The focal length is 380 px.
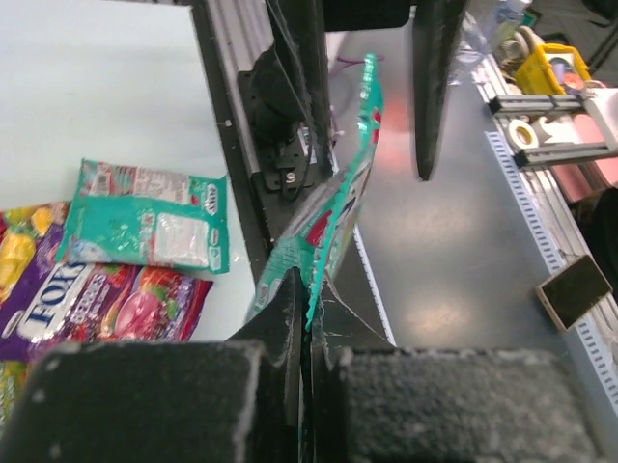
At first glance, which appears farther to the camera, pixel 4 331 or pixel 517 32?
pixel 517 32

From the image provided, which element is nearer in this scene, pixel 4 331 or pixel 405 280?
pixel 4 331

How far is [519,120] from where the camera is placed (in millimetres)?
745

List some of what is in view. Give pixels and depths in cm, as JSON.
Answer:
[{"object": "bag", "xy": [345, 198], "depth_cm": 12.3}]

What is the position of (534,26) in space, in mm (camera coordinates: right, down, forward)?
(1429, -1338, 2401)

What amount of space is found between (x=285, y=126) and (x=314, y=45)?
0.364 metres

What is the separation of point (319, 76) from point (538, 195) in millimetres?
698

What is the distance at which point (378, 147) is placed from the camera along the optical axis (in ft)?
1.995

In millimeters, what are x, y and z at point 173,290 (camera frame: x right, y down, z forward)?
(-149, 61, 403)

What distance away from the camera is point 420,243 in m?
0.565

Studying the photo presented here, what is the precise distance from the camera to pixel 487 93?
0.760 meters

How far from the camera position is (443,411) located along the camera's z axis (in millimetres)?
31

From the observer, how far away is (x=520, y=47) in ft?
7.009

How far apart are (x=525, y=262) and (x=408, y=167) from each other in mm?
253

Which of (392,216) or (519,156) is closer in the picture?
(392,216)

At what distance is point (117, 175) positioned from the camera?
42.7 centimetres

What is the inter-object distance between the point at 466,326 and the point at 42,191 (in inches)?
22.29

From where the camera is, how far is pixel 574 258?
0.667 meters
